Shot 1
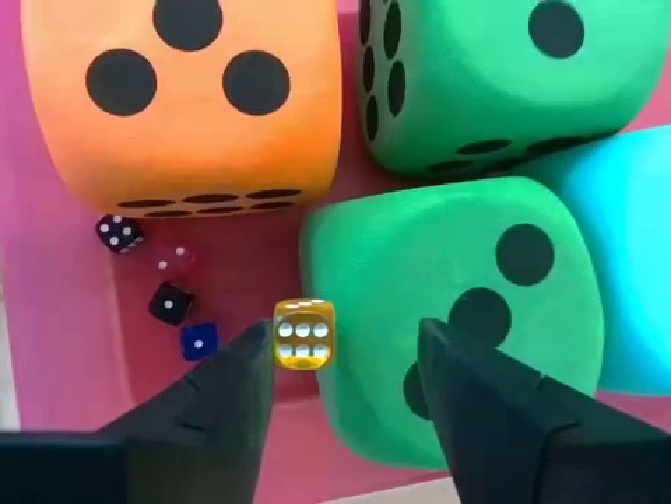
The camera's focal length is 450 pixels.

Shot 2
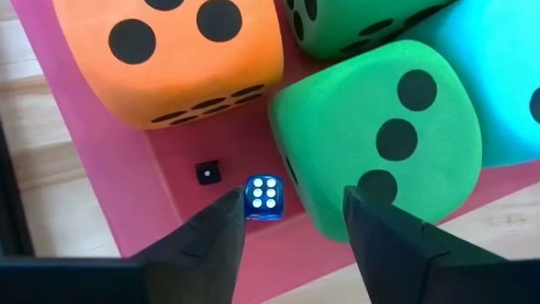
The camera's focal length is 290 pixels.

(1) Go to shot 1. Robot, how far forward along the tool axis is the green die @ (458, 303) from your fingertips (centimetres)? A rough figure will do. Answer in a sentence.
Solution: Along the gripper's pointing direction, the green die @ (458, 303) lies ahead of the fingertips by 1cm.
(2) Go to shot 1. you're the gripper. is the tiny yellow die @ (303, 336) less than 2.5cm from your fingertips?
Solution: Yes
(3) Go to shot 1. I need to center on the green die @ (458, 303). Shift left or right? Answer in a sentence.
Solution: To line up with the green die @ (458, 303), the gripper must shift right.
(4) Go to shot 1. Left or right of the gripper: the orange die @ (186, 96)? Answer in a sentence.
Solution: Relative to my fingers, the orange die @ (186, 96) is on my left.
